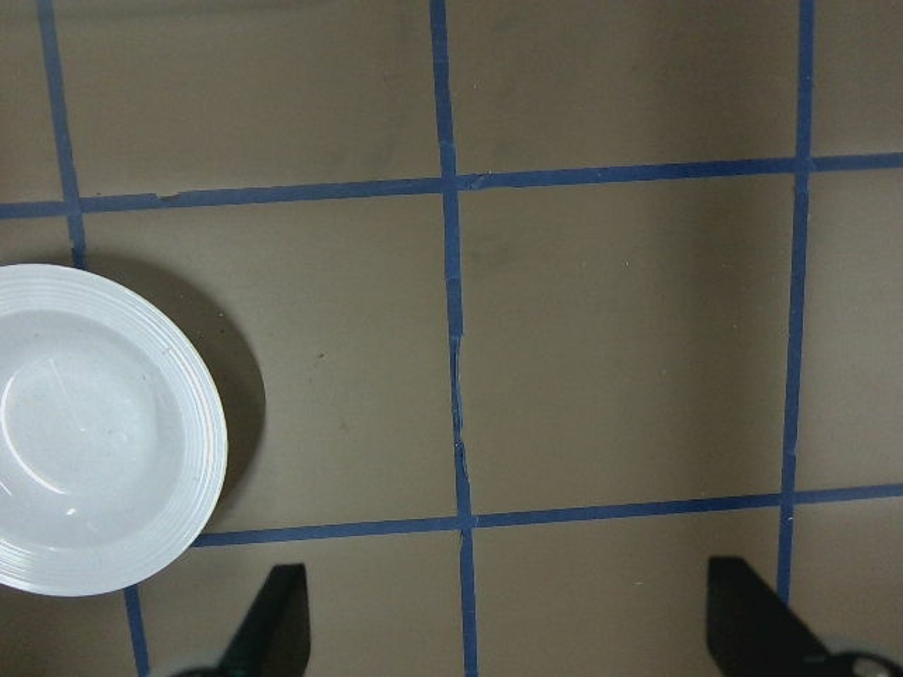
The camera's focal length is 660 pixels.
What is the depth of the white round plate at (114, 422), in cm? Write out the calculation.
True size ≈ 20.7 cm
Edge pixels: (113, 282), (113, 588)
Size in pixels = 588 − 282 = 306 px
Distance from the camera = focal length × true size ÷ size in pixels = 660 × 20.7 ÷ 306 = 44.6 cm
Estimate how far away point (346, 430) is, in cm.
46.0
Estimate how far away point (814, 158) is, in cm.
44.1
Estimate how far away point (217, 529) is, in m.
0.469
